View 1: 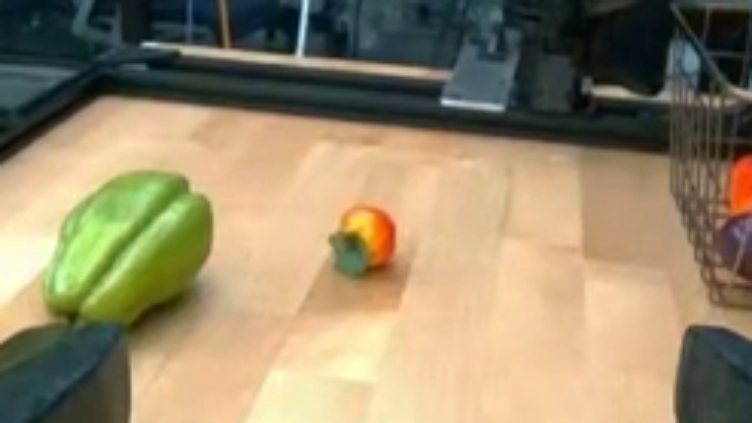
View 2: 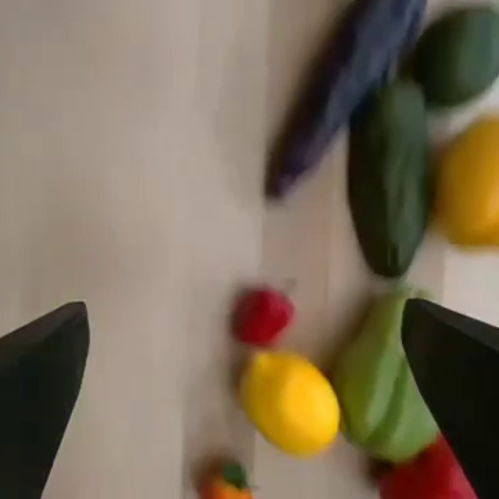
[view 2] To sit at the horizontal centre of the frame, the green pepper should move left.
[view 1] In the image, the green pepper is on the left.
